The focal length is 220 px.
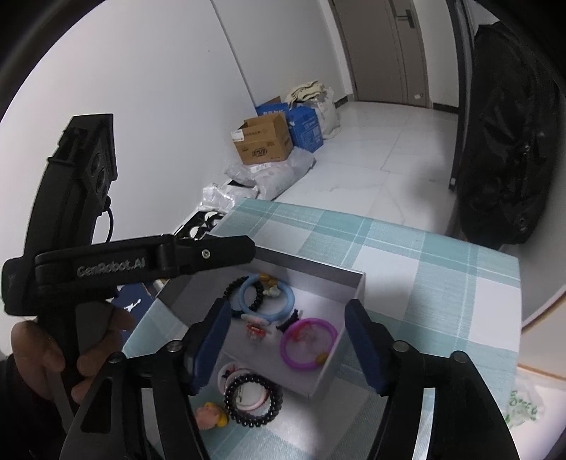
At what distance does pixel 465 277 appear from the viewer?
0.175 m

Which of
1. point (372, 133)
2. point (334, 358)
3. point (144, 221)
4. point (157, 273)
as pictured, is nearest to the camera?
point (157, 273)

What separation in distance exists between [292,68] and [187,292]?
1.721 metres

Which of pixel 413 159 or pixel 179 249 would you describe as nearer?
pixel 179 249

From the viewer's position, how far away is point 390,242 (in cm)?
23.7

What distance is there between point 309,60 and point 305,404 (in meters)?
2.072

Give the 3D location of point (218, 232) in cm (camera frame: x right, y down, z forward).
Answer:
(-11.1, -2.0, 33.3)

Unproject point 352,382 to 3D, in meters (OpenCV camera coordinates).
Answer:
(0.054, 0.116, 0.153)

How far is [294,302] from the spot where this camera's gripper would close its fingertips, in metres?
0.094

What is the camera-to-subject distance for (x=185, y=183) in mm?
986

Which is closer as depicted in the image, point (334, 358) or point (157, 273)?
point (157, 273)

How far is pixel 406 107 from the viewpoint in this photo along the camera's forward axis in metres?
1.615

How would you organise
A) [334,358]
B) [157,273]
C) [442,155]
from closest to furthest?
[157,273], [334,358], [442,155]

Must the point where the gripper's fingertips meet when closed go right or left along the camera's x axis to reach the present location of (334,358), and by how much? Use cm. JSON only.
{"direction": "right", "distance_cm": 2.8}

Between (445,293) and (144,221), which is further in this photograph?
(144,221)

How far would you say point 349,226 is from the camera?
0.271 m

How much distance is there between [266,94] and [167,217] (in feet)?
3.235

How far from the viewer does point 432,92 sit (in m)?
1.369

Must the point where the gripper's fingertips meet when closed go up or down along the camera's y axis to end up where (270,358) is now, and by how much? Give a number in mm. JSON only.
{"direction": "down", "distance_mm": 69}

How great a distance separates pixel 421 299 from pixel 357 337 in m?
0.136

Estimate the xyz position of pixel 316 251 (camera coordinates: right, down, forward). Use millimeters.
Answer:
(33, 7, 261)

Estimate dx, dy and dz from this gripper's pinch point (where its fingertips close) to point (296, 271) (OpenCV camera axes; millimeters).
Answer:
(6, -12, 73)

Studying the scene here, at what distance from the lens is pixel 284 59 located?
1151 millimetres

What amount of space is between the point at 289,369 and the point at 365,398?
0.073 metres

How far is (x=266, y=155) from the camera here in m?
1.062

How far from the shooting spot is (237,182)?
1.150 metres

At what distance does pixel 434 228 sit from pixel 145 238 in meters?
0.889
